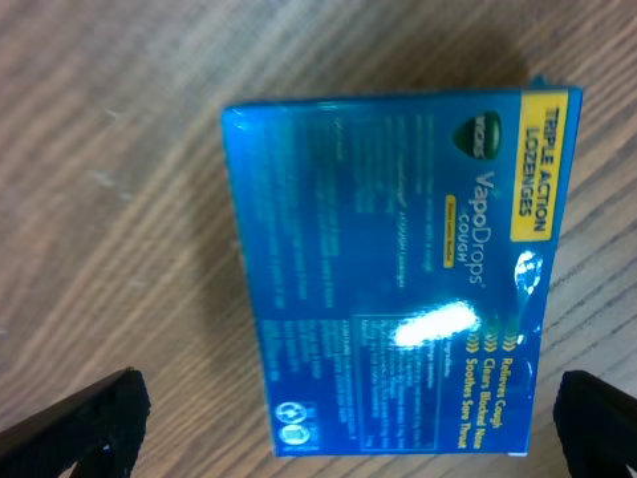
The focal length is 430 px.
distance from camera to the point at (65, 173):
138 millimetres.
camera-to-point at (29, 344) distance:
166 millimetres.
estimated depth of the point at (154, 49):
121 millimetres.
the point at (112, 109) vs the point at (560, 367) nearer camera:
The point at (112, 109).
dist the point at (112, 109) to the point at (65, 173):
27 millimetres.
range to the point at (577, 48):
112 millimetres.
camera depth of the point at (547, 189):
97 millimetres.
